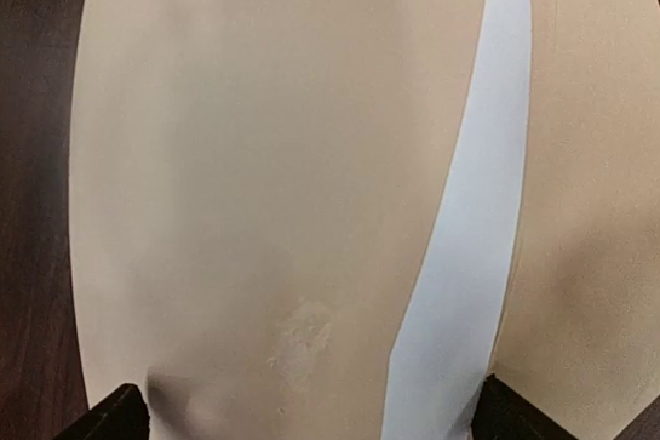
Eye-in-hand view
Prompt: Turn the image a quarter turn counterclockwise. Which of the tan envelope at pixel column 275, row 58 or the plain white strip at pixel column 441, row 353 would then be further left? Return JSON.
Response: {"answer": "the tan envelope"}

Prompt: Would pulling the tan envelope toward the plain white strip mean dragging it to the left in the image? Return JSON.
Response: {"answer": "no"}

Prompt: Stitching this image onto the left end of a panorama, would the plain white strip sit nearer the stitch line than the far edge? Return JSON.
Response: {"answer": "yes"}

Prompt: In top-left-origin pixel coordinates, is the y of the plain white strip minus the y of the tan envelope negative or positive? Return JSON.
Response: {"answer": "positive"}

